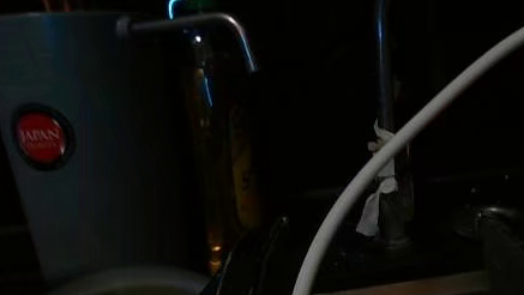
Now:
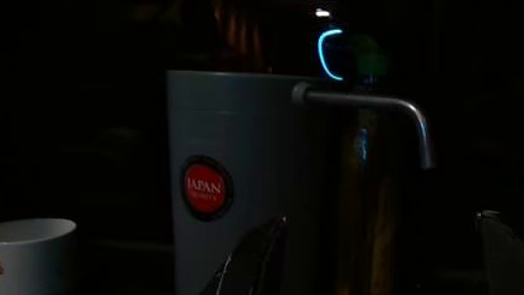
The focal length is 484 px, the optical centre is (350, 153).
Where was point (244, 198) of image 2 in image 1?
[85, 140]
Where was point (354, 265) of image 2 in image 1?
[217, 194]
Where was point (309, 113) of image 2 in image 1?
[139, 48]
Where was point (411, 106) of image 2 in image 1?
[230, 18]
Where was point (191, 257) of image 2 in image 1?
[42, 212]
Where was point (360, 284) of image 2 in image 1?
[227, 211]
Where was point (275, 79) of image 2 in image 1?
[94, 16]
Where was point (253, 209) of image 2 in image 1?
[98, 149]
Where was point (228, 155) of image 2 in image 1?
[59, 98]
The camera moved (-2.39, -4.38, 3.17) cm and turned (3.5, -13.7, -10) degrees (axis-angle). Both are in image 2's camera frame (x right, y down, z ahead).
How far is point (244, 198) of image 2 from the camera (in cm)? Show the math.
Same point in image 1: (85, 140)
Lens distortion: small
Corrected for the turn = (85, 140) rotated by (-3.5, 13.7, 10) degrees = (223, 137)
Parallax in y = 137 - 198 = -61 px
Pixels from centre = 137 - 153 = -16 px
Depth = (focal length * move down - pixels from centre * move ahead) / parallax = (484 * (-4.38) - (-16) * 3.17) / (-61) = (-2119.92 - (-50.72)) / (-61) = -2069.2 / (-61) = 33.9 cm
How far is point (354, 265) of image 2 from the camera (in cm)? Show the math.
Same point in image 1: (217, 194)
Lens distortion: small
Corrected for the turn = (217, 194) rotated by (-3.5, 13.7, 10) degrees = (328, 209)
Parallax in y = 209 - 265 = -56 px
Pixels from centre = 209 - 153 = 56 px
Depth = (focal length * move down - pixels from centre * move ahead) / parallax = (484 * (-4.38) - 56 * 3.17) / (-56) = (-2119.92 - 177.52) / (-56) = -2297.44 / (-56) = 41.0 cm
